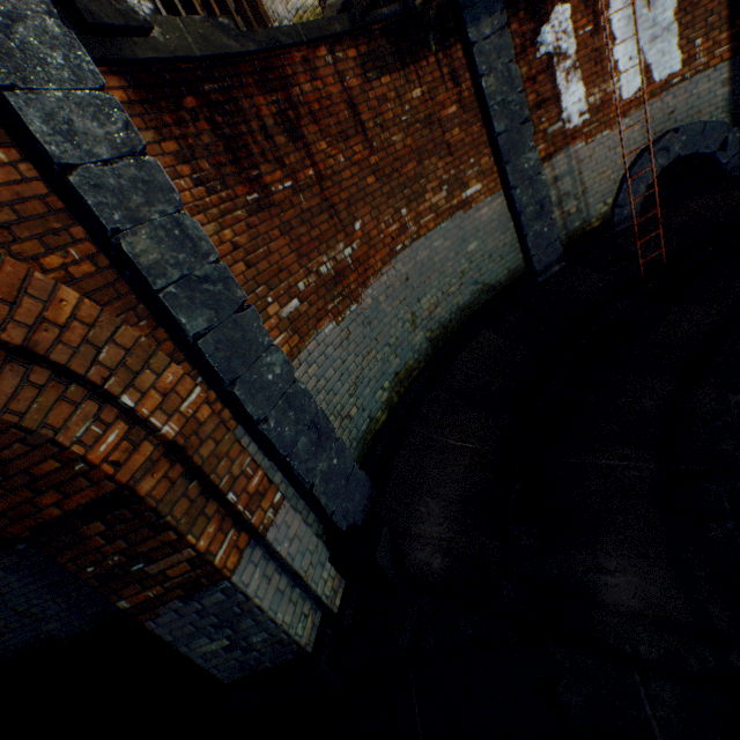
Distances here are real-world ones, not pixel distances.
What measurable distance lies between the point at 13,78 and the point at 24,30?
0.35 metres

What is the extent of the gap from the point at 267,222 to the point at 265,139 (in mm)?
843

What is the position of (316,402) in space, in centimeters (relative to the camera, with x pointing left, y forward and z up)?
(51, 349, -31)

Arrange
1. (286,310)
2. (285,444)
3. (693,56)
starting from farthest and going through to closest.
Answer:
(693,56)
(286,310)
(285,444)

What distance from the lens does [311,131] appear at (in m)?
4.05

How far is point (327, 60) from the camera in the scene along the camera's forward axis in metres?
4.16

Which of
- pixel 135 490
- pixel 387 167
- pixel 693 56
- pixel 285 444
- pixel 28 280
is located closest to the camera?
pixel 28 280

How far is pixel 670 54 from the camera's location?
5.77m

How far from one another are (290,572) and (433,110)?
19.1 feet

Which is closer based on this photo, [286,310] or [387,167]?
[286,310]

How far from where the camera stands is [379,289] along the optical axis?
15.7ft

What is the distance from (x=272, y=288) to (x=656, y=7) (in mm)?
7232

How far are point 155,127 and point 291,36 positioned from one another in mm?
1995

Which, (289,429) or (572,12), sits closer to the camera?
(289,429)

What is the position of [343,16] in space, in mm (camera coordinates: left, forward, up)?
(291, 4141, 3953)

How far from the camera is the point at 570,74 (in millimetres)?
5715

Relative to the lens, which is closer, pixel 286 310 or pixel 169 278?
pixel 169 278

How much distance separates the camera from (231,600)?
268 centimetres

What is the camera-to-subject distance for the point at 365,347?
4.54m

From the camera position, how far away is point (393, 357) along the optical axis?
4.94 meters

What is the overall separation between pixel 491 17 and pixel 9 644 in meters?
9.46

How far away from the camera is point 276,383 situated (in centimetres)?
311

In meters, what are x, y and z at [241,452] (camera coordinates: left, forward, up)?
(0.95, 2.73, -0.61)
